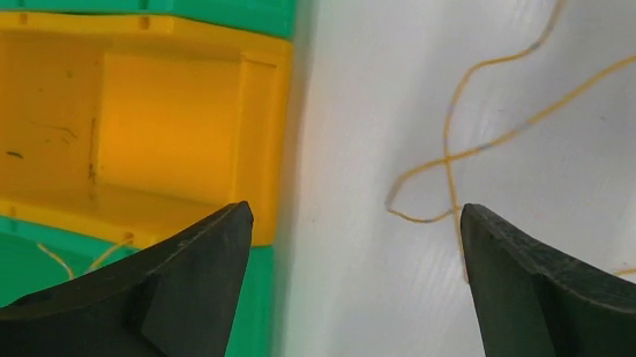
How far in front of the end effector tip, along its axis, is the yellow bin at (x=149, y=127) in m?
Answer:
0.140 m ahead.
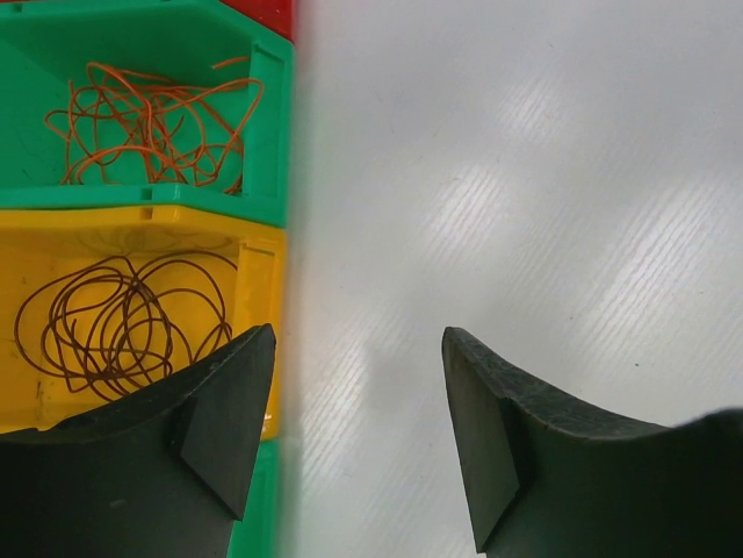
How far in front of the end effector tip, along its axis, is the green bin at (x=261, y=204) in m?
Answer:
0.116 m ahead.
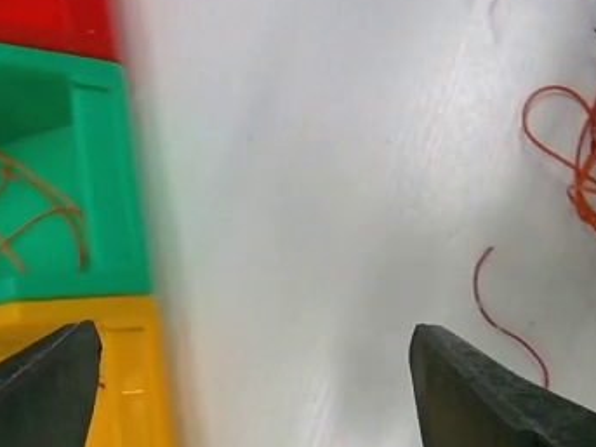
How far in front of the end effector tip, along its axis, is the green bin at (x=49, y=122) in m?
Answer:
0.208 m ahead.
